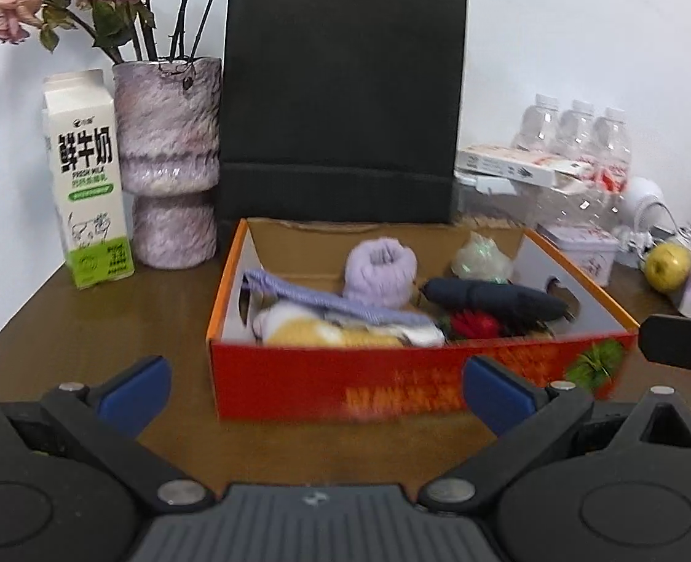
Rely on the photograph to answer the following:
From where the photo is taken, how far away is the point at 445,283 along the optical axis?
43.0cm

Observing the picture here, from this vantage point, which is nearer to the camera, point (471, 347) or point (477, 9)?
point (471, 347)

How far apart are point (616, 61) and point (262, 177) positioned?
21.60 inches

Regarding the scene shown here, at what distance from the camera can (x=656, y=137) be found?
0.60 meters

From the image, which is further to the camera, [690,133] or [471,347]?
[690,133]

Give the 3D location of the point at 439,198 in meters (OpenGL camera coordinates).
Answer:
(0.105, 0.090, -0.495)

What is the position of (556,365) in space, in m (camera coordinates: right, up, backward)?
(0.158, -0.065, -0.314)

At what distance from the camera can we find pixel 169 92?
16.29 inches

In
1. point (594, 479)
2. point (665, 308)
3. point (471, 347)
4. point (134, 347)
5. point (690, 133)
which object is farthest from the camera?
point (690, 133)

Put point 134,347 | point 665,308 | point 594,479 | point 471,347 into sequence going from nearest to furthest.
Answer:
point 594,479, point 471,347, point 134,347, point 665,308

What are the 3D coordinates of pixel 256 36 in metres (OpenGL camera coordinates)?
(-0.090, 0.249, -0.415)

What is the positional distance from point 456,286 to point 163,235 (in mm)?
325

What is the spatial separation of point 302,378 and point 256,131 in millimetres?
283

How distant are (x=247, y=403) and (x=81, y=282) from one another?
0.28 metres

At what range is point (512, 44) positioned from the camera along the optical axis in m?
0.53

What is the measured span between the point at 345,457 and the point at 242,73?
0.37 metres

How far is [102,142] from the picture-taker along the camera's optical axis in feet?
1.35

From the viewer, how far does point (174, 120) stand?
1.404 ft

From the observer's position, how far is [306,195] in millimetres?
487

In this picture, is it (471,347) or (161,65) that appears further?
(161,65)

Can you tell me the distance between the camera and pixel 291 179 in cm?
47.8

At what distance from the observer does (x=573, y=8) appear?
50.7 centimetres

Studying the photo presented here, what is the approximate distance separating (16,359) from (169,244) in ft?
0.74
